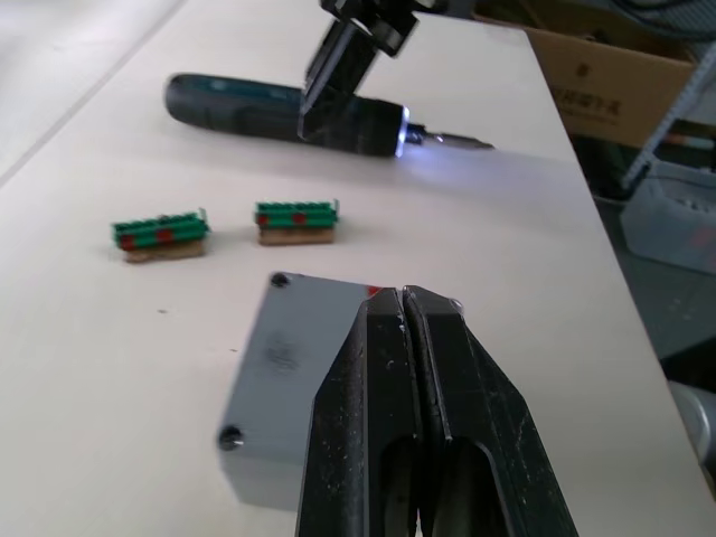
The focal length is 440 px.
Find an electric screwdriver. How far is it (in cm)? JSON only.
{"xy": [374, 128], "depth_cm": 30.0}
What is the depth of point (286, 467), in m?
0.131
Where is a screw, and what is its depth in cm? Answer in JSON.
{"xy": [232, 436], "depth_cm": 13.3}
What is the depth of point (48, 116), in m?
0.318
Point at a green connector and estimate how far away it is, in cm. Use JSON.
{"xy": [272, 215], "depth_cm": 25.5}
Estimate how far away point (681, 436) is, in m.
0.208
